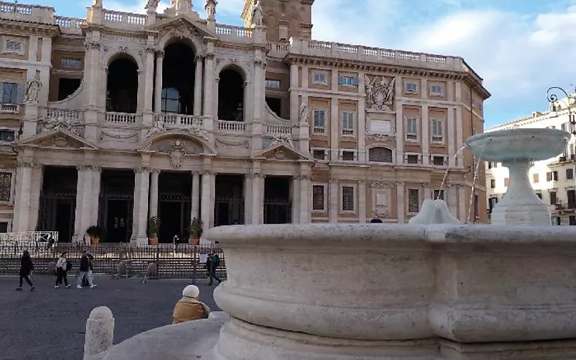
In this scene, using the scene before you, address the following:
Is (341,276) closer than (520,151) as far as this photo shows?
Yes

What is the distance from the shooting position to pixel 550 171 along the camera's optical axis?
46119mm

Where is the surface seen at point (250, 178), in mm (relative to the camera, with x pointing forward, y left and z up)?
(29434, 2195, 113)

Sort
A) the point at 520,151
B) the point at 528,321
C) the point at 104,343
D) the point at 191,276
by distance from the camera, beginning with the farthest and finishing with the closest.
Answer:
the point at 191,276, the point at 520,151, the point at 104,343, the point at 528,321

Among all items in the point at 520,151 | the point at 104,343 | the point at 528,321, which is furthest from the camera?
the point at 520,151

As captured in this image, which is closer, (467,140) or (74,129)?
(467,140)

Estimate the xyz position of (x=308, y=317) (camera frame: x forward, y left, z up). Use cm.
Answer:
(298, -12, -81)

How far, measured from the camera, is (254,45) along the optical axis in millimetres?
30662

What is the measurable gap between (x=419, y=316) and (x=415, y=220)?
345 cm

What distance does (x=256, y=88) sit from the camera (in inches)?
1198

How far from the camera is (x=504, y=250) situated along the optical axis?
2824mm

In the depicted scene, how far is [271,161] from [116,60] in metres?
11.3

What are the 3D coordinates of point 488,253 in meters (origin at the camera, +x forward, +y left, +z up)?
(2.82, -1.11, -0.41)

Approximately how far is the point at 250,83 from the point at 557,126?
3077cm

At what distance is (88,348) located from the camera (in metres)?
4.94

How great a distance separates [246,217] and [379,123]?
11093 mm

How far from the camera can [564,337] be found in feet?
9.38

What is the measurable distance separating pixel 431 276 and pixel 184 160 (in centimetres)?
2639

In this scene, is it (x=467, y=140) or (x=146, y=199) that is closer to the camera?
(x=467, y=140)

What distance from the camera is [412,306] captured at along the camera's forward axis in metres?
2.97

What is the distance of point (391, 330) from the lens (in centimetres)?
289

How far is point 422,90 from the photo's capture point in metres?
34.5

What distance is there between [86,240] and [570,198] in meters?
39.2
